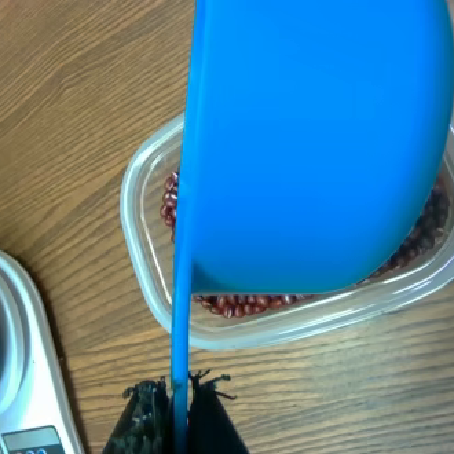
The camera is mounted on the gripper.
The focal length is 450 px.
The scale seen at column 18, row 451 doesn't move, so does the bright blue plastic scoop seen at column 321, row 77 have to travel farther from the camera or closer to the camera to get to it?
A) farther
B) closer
A
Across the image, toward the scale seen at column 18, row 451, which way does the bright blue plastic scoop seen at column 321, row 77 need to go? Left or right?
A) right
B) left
B
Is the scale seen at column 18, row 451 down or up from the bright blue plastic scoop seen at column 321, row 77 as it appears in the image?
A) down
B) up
A
